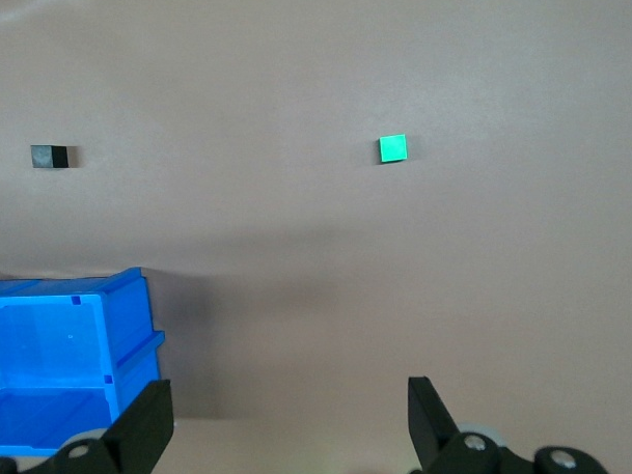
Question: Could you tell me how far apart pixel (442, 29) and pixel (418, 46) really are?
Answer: I get 1.5 inches.

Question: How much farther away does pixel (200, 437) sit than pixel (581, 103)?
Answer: Roughly 6.9 inches farther from the camera.

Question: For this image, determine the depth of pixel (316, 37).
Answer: That's 23.0 inches.

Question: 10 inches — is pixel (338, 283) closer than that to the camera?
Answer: No.

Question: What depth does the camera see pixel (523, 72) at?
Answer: 22.0 inches, roughly.

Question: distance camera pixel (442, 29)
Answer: I'd estimate 22.1 inches.

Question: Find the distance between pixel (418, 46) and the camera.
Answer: Its depth is about 22.4 inches.

